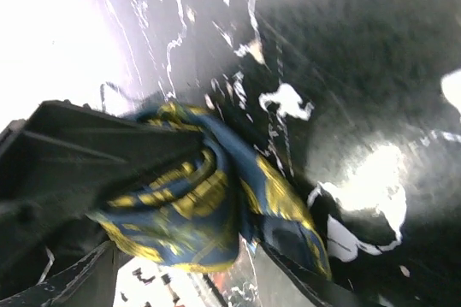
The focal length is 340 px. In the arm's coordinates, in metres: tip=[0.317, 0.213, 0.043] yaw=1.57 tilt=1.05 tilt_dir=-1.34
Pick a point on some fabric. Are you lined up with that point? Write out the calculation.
Fabric: pixel (182, 221)
Going straight down, the gripper lands at: (188, 246)
Offset right in the image ~ -0.005 m
Offset up in the image ~ 0.016 m
Image right, in the arm's axes = (cos(yaw), sin(yaw)) = (cos(1.57), sin(1.57)) = (0.001, 1.000)
Image up, in the arm's axes = (-sin(yaw), cos(yaw)) = (-1.000, 0.001)
Move = offset right * image right + offset up * image up = -0.005 * (0.001, 1.000) + 0.016 * (-1.000, 0.001) = (-0.016, -0.005) m
Goal = tip + move = (0.317, 0.213) + (-0.016, -0.005) = (0.301, 0.208) m
Distance to move = sqrt((-0.016)**2 + (-0.005)**2) = 0.017 m
Lined up (within 0.02 m)? 0.017 < 0.02, so yes
